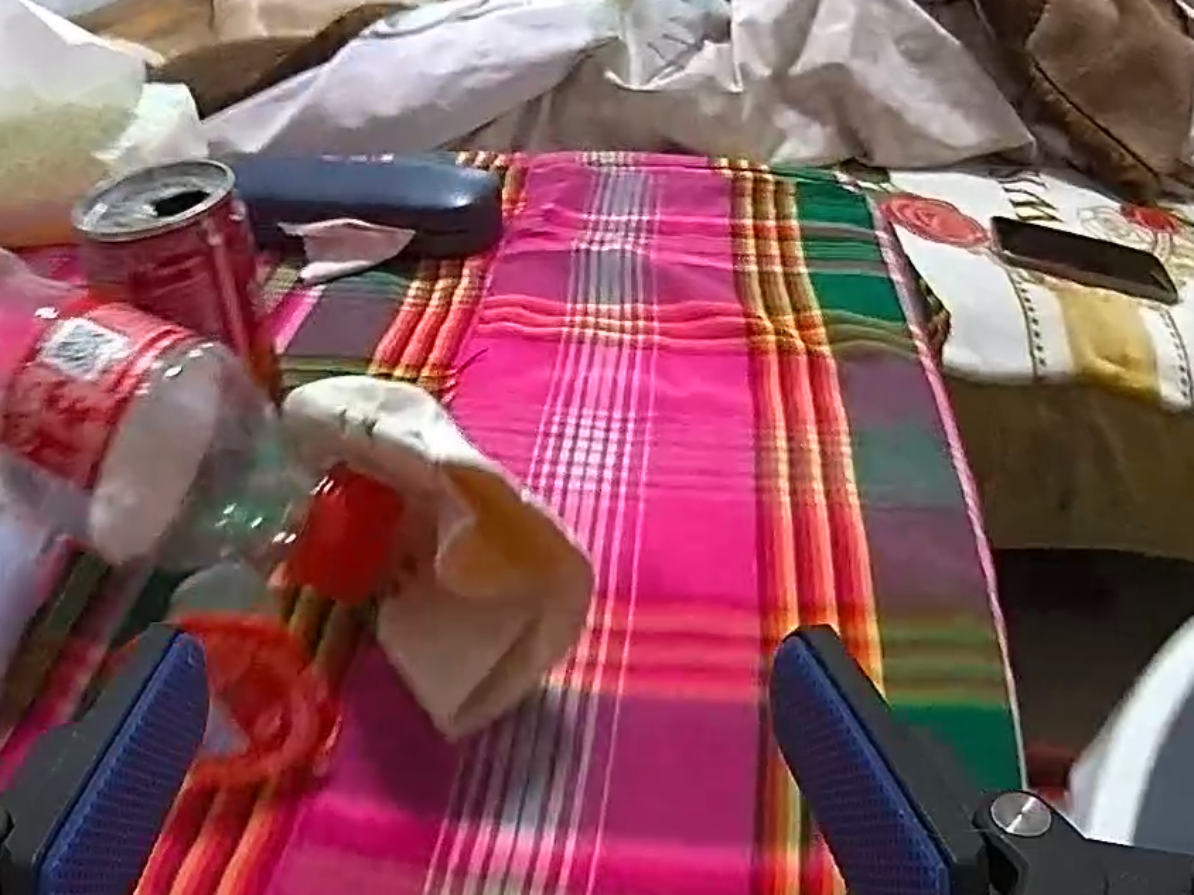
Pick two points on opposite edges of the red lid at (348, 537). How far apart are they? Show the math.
Physical span ≈ 2.2 cm
Endpoints: (305, 520), (394, 556)
Apparent span = sqrt((394 - 305)^2 + (556 - 520)^2) = 96 px
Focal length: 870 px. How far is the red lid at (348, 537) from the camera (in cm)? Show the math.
Depth = focal length * physical span / apparent span = 870 * 2.2 / 96 = 19.9 cm
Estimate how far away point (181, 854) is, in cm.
16.3
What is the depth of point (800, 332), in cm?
29.4
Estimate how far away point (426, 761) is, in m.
0.180
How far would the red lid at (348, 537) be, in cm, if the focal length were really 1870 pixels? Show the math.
Depth = focal length * physical span / apparent span = 1870 * 2.2 / 96 = 42.9 cm
